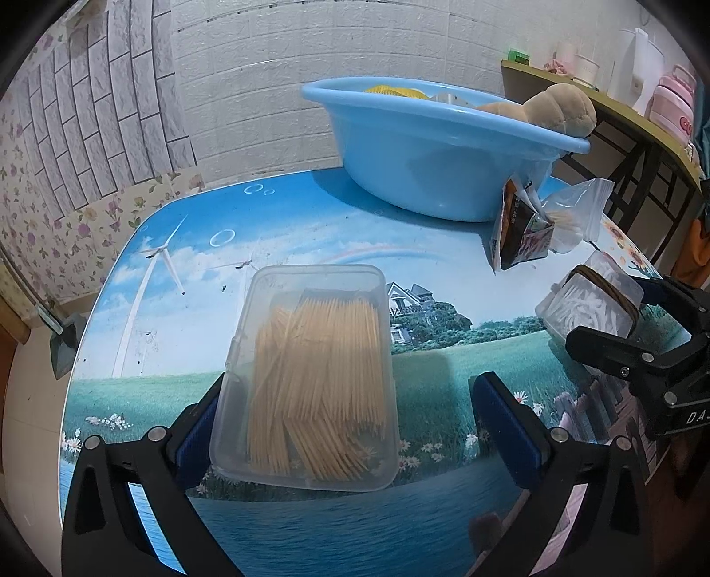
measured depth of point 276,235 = 18.6 centimetres
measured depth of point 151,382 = 11.0 centimetres
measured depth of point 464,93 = 24.9 centimetres
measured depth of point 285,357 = 12.0 centimetres
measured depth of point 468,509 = 7.6 centimetres
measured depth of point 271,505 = 7.8 centimetres
